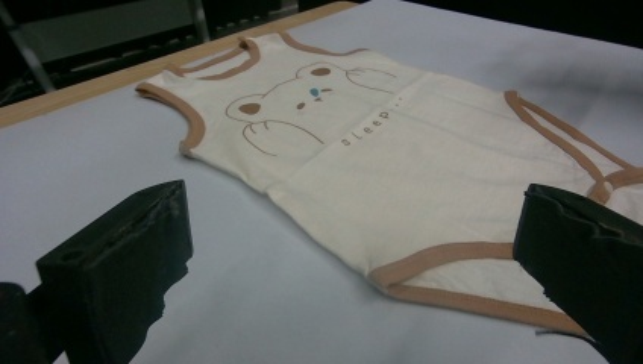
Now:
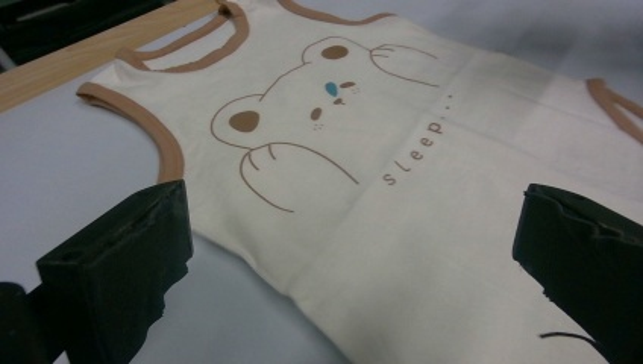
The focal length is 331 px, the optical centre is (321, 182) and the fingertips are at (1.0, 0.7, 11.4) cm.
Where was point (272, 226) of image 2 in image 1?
[260, 161]
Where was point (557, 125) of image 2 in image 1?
[475, 116]
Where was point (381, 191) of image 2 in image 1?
[338, 148]
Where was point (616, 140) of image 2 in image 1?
[517, 126]
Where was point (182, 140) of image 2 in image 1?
[205, 117]
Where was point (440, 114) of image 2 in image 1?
[390, 108]
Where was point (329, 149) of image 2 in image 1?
[306, 125]
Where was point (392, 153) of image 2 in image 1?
[350, 128]
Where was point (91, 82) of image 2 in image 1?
[146, 82]
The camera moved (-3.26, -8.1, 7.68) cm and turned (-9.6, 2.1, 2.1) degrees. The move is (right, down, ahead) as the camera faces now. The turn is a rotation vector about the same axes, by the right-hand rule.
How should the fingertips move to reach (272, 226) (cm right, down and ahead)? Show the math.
In image 1: (260, 161)
Lens distortion: small
Corrected for the turn = (260, 161) rotated by (9.6, -2.1, -2.1) degrees = (244, 106)
Parallax in y = 106 - 226 = -120 px
Pixels from centre = 106 - 182 = -76 px
Depth = (focal length * move down - pixels from centre * move ahead) / parallax = (331 * (-8.1) - (-76) * 7.68) / (-120) = (-2681.1 - (-583.68)) / (-120) = -2097.42 / (-120) = 17.5 cm
Right of the camera = (x - centre x) * depth / focal length = (272 - 321) * 17.5 / 331 = -2.6 cm
Down from the camera = (y - centre y) * depth / focal length = (226 - 182) * 17.5 / 331 = 2.3 cm
Offset = (right, down, depth) - fingertips = (-2.6, 2.3, 17.5) - (1.0, 0.7, 11.4) = (-3.6, 1.6, 6.1) cm
Between the fingers? no
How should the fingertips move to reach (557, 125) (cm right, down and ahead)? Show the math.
In image 1: (475, 116)
Lens distortion: small
Corrected for the turn = (475, 116) rotated by (9.6, -2.1, -2.1) degrees = (464, 52)
Parallax in x = 464 - 557 = -93 px
Pixels from centre = 464 - 321 = 143 px
Depth = (focal length * move right - pixels from centre * move ahead) / parallax = (331 * (-3.26) - 143 * 7.68) / (-93) = (-1079.06 - 1098.24) / (-93) = -2177.3 / (-93) = 23.4 cm
Right of the camera ~ 16.9 cm
Down from the camera ~ -4.1 cm
Offset = (right, down, depth) - fingertips = (16.9, -4.1, 23.4) - (1.0, 0.7, 11.4) = (15.9, -4.8, 12.0) cm
Between the fingers? no
